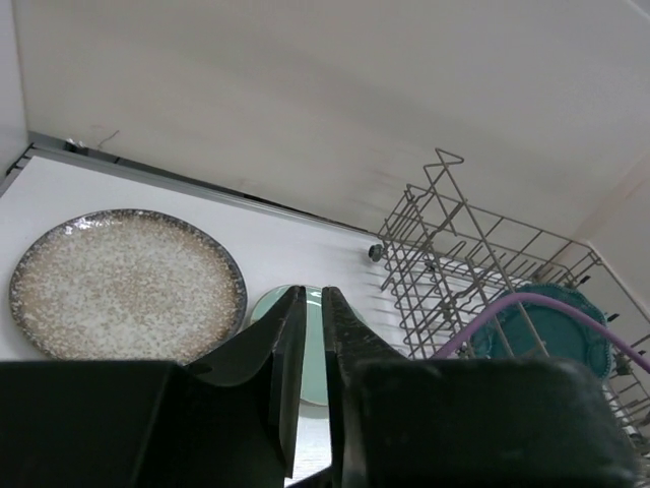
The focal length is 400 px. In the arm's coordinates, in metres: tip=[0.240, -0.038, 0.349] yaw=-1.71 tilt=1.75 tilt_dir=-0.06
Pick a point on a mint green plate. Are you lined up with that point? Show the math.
Mint green plate: pixel (315, 378)
Where the gripper would land, going straight down: below the image
Error right in the image ≈ 0.131 m
Error up in the image ≈ 0.195 m
Image right, in the arm's axes = (cos(yaw), sin(yaw)) = (cos(-1.71), sin(-1.71)) = (-0.139, -0.990)
Image up, in the arm's axes = (-sin(yaw), cos(yaw)) = (0.990, -0.139)
Move = error right * image right + error up * image up = 0.131 * (-0.139, -0.990) + 0.195 * (0.990, -0.139) = (0.175, -0.157) m
New position = tip + move = (0.240, -0.038) + (0.175, -0.157) = (0.415, -0.195) m
Distance to move = sqrt(0.175^2 + (-0.157)^2) = 0.235 m
Lined up (within 0.02 m)? 0.235 >= 0.02, so no
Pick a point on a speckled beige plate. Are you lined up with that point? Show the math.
Speckled beige plate: pixel (116, 284)
Where the gripper would land, going straight down: below the image
Error right in the image ≈ -0.147 m
Error up in the image ≈ 0.258 m
Image right, in the arm's axes = (cos(yaw), sin(yaw)) = (cos(-1.71), sin(-1.71)) = (-0.139, -0.990)
Image up, in the arm's axes = (-sin(yaw), cos(yaw)) = (0.990, -0.139)
Move = error right * image right + error up * image up = -0.147 * (-0.139, -0.990) + 0.258 * (0.990, -0.139) = (0.276, 0.110) m
New position = tip + move = (0.240, -0.038) + (0.276, 0.110) = (0.516, 0.072) m
Distance to move = sqrt(0.276^2 + 0.110^2) = 0.297 m
Lined up (within 0.02 m)? 0.297 >= 0.02, so no
